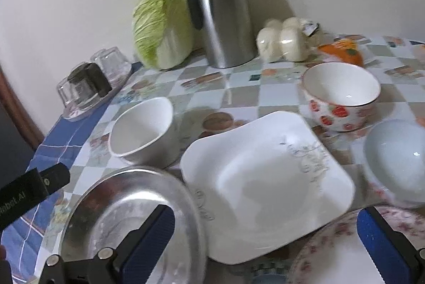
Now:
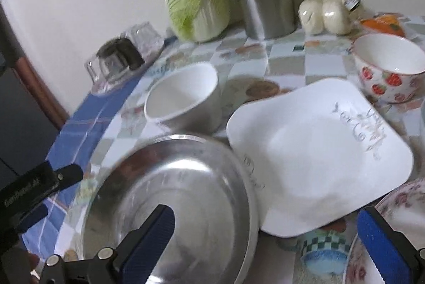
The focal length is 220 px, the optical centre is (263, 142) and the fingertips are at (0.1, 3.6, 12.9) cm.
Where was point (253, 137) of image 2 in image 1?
[206, 170]
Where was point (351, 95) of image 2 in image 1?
[299, 127]
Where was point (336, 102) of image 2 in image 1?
[284, 135]
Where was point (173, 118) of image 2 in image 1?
[133, 154]
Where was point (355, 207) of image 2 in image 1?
[300, 235]
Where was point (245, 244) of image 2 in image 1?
[196, 269]
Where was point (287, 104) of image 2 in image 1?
[238, 137]
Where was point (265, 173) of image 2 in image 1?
[216, 205]
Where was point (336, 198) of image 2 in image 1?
[281, 227]
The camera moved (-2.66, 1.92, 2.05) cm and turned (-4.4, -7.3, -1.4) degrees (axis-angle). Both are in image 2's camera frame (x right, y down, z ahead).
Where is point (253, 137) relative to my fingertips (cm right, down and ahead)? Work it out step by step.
Same point in image 1: (206, 170)
Lens distortion: too large to triangulate
Depth ≈ 25.3 cm
Right of the camera = (x - centre x) · depth / focal length = (253 - 263) · 25.3 / 220 = -1.1 cm
Down from the camera = (y - centre y) · depth / focal length = (137 - 142) · 25.3 / 220 = -0.6 cm
Offset = (right, down, depth) - fingertips = (-1.1, -0.6, 25.3) - (0.1, 3.6, 12.9) = (-1.2, -4.2, 12.4) cm
Between the fingers? no
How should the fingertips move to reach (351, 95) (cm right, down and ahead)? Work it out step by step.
Same point in image 1: (299, 127)
Lens distortion: too large to triangulate
Depth ≈ 25.1 cm
Right of the camera ≈ 10.8 cm
Down from the camera ≈ -5.7 cm
Offset = (right, down, depth) - fingertips = (10.8, -5.7, 25.1) - (0.1, 3.6, 12.9) = (10.7, -9.3, 12.2) cm
Between the fingers? no
